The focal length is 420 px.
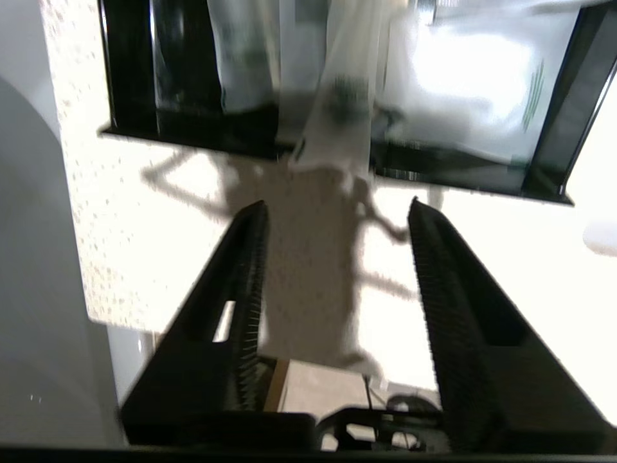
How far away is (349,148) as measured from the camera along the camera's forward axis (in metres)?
0.18

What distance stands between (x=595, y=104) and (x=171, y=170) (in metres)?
0.22

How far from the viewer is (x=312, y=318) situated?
0.960 feet

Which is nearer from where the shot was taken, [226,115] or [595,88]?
[595,88]

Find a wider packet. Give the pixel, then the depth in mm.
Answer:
[471, 83], 178 mm

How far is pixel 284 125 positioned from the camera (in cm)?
20.2

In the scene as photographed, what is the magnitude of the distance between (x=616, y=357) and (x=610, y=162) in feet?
0.45

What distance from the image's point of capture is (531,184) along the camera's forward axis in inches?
7.15

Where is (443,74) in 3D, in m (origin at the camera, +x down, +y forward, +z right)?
(-0.066, 0.178, 0.057)

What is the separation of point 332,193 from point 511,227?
10.6 centimetres

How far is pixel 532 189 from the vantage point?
0.582ft

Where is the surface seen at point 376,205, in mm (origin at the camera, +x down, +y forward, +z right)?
(-15, 247, 40)

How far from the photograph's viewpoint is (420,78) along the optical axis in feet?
0.58

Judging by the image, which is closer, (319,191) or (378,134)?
(378,134)

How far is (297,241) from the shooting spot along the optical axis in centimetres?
26.5

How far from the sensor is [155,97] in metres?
0.22

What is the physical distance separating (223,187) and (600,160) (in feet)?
0.68

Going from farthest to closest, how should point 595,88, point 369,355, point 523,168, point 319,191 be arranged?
point 369,355 > point 319,191 > point 523,168 > point 595,88
